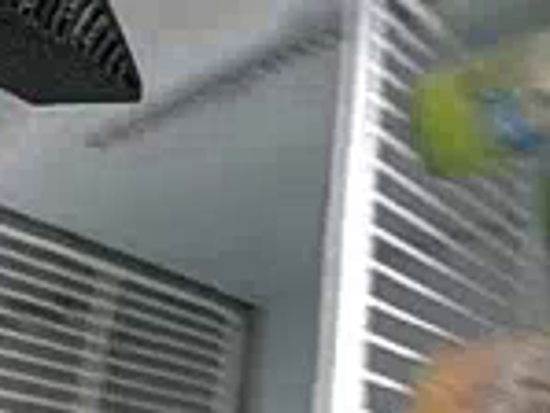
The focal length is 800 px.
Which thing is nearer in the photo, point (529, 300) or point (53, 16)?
point (53, 16)

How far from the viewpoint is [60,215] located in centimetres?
76.3

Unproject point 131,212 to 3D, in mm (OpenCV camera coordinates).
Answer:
(-122, 7, 743)

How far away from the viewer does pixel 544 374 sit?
297mm

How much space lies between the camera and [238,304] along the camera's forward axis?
93.1 cm

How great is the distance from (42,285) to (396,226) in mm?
465

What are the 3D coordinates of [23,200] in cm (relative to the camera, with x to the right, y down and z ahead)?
(-21.0, -0.2, 74.0)

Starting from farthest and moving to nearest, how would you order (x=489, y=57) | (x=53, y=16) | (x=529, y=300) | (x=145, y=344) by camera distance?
1. (x=145, y=344)
2. (x=529, y=300)
3. (x=489, y=57)
4. (x=53, y=16)

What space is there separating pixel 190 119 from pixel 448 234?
0.222 metres

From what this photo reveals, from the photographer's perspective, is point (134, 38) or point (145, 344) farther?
point (145, 344)

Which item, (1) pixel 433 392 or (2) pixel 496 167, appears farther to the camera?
(2) pixel 496 167

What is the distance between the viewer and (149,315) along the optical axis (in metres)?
0.851

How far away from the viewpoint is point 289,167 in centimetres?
62.8

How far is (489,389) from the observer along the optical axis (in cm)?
31.4

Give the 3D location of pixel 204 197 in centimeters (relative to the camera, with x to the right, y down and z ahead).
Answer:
(-5.5, -0.6, 69.2)

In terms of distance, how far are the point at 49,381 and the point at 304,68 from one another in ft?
1.355

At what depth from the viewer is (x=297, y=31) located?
47.4cm

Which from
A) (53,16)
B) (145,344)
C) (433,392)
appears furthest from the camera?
(145,344)

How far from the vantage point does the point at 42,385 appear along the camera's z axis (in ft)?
2.468

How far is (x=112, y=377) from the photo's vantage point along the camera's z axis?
80.4 centimetres

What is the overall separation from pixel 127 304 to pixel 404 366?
0.521 metres

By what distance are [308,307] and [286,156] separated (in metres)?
0.305

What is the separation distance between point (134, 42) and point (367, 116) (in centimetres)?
19.2
